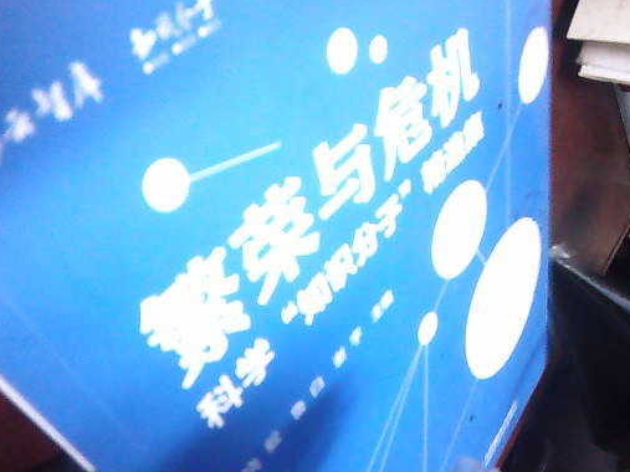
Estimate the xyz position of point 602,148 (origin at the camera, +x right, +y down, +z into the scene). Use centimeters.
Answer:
(14.9, -4.5, 29.4)

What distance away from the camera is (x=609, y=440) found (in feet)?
0.747

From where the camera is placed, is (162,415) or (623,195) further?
(623,195)

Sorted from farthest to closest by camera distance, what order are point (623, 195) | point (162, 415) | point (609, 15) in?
point (623, 195) → point (609, 15) → point (162, 415)

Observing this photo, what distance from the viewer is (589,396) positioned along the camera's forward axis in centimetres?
23.2

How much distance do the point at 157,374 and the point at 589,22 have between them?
180 millimetres

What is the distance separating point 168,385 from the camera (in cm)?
9.9

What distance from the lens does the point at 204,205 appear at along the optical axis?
96mm

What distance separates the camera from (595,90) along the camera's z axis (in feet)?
0.863

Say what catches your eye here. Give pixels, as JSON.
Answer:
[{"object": "blue book", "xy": [261, 242]}]

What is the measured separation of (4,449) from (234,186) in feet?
0.184

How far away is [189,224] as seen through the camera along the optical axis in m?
0.095

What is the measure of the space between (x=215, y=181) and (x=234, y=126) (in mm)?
10

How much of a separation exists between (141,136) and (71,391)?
40mm

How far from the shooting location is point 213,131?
94 millimetres

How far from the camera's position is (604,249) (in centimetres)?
35.0

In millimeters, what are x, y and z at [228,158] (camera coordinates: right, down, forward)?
(-15, -13, 98)
